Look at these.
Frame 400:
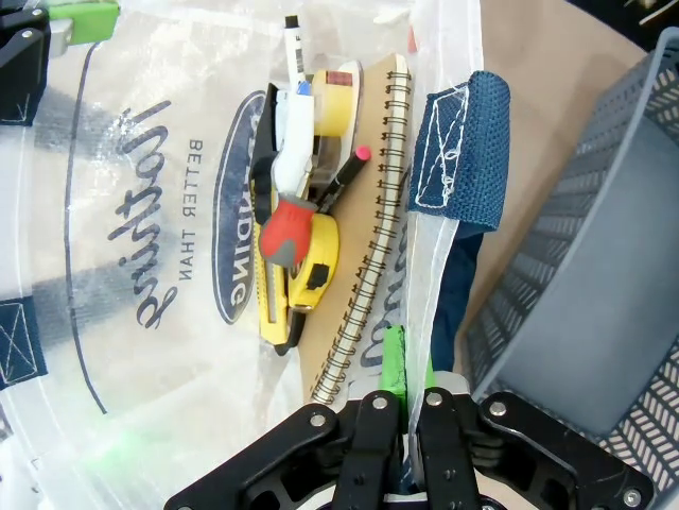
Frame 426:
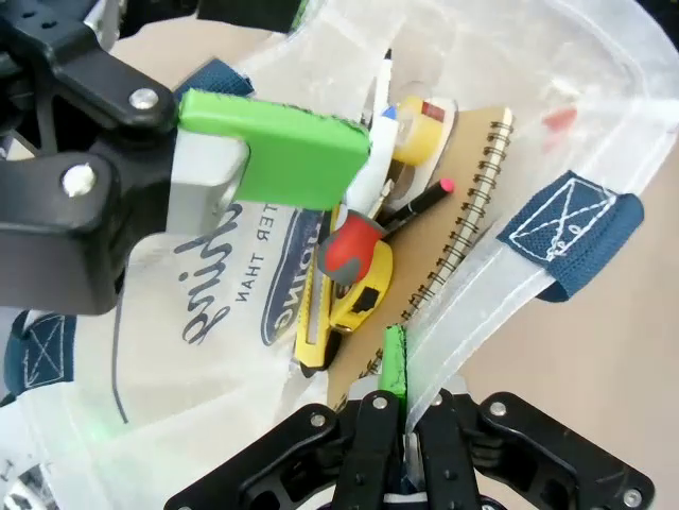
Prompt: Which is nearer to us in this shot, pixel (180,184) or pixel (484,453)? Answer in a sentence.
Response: From the camera's viewpoint, the closer of pixel (180,184) and pixel (484,453) is pixel (180,184).

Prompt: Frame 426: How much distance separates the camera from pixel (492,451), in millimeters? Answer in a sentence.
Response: The estimated depth of pixel (492,451) from the camera is 86 millimetres.

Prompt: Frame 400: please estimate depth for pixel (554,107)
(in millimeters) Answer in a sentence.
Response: In camera coordinates, pixel (554,107) has a depth of 298 millimetres.

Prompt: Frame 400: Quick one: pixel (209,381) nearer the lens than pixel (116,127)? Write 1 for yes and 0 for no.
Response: 0

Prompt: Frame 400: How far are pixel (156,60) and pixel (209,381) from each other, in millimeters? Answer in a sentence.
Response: The estimated distance from pixel (209,381) to pixel (156,60) is 216 millimetres.

